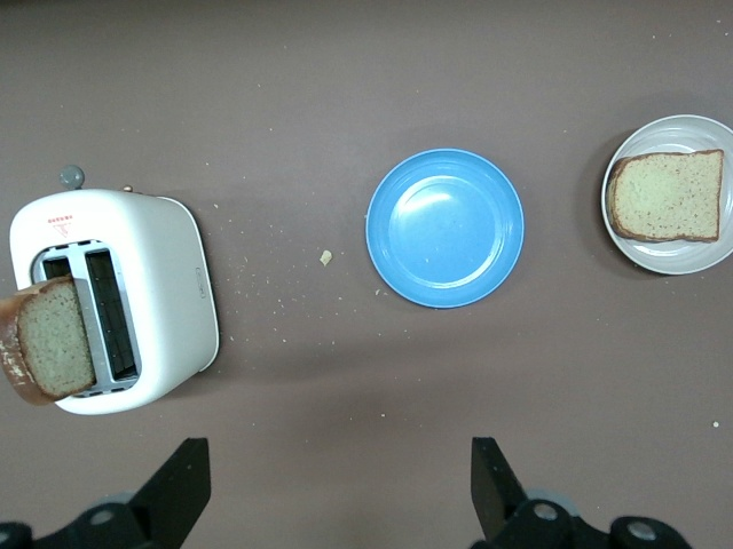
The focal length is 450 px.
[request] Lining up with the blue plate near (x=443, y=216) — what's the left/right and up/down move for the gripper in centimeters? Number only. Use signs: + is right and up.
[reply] [+10.4, +10.7]
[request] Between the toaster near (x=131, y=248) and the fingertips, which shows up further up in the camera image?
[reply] the toaster near (x=131, y=248)
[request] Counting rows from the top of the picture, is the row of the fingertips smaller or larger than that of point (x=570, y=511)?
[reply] smaller
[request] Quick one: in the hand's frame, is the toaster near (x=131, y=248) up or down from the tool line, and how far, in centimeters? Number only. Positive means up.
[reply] +6.9
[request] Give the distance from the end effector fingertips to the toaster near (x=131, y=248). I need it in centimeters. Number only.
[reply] 35.1
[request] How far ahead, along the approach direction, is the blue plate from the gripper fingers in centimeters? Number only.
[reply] 41.7
